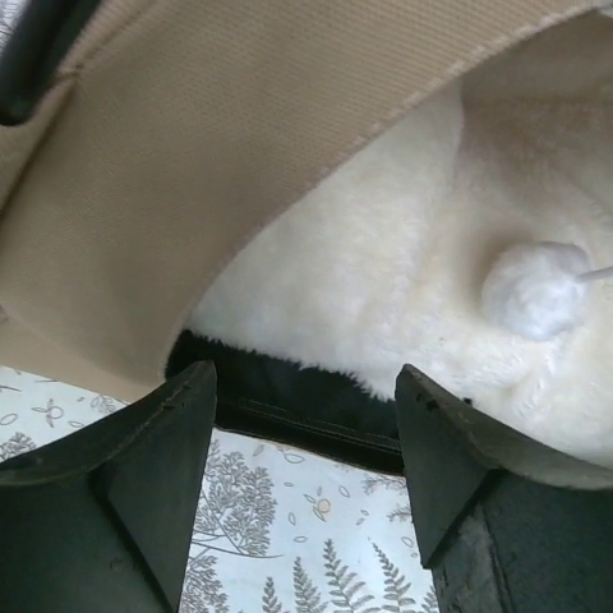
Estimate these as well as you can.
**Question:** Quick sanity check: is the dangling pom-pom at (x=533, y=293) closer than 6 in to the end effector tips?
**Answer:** yes

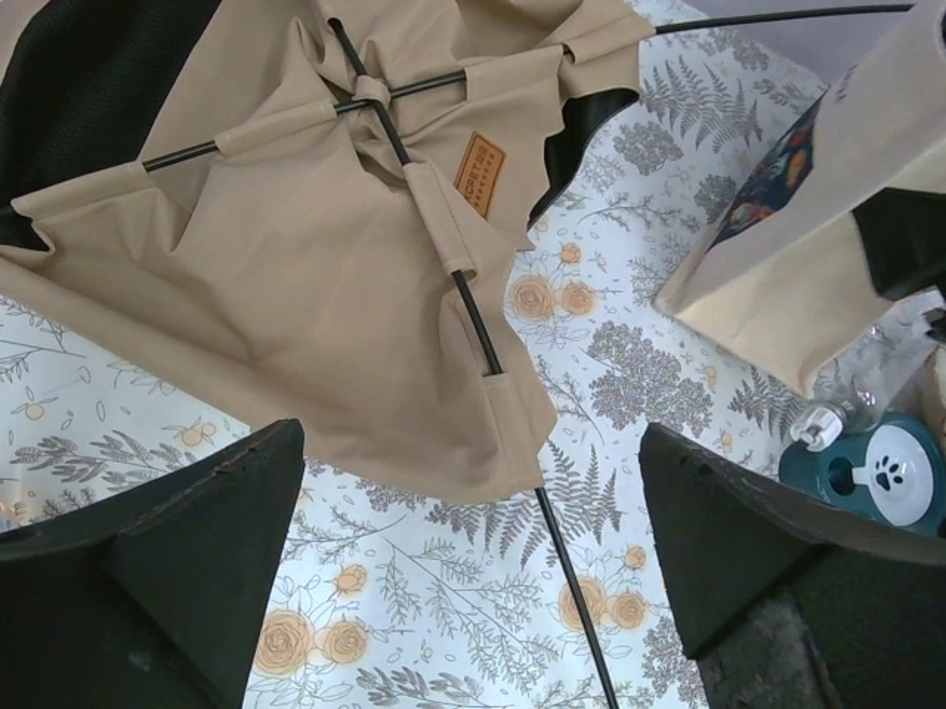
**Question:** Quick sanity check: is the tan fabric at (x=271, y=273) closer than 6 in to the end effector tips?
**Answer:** no

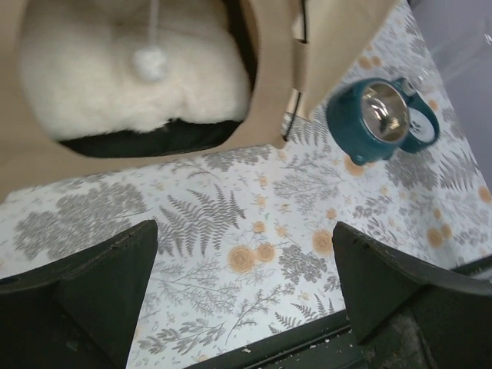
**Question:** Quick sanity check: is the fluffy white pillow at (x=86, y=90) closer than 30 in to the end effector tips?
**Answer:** yes

